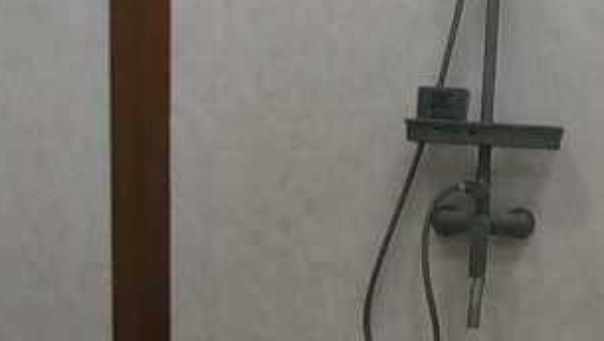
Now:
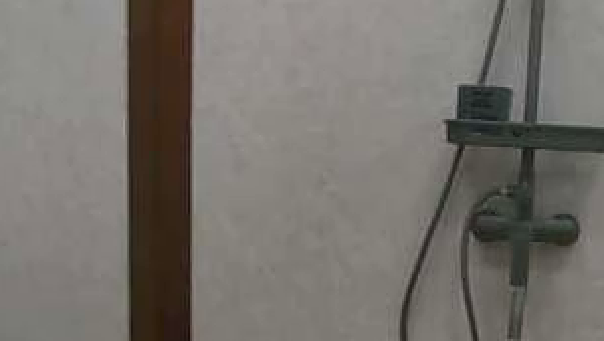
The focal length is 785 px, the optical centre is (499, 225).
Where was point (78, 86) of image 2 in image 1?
[44, 86]
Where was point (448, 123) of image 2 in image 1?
[408, 123]
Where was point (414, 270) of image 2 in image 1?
[377, 263]
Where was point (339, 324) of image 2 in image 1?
[304, 315]
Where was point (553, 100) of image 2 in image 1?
[508, 100]
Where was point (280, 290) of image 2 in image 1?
[246, 284]
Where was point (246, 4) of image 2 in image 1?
[211, 7]
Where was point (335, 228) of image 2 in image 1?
[300, 224]
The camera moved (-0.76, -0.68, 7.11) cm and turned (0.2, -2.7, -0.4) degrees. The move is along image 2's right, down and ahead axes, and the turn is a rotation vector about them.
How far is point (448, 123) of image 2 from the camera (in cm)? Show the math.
Match in image 1: (408, 123)
Lens distortion: small
With the camera's turn undone = (408, 123) rotated by (-0.2, 2.7, 0.4) degrees = (446, 126)
Disparity in y = 126 − 123 = 3 px, too small to triangulate
Estimated depth ≈ 130.1 cm
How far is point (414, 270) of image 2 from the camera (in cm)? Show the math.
Match in image 1: (377, 263)
Lens distortion: small
With the camera's turn undone = (377, 263) rotated by (-0.2, 2.7, 0.4) degrees = (414, 265)
Disparity in y = 265 − 270 = -5 px, too small to triangulate
Estimated depth ≈ 145.5 cm
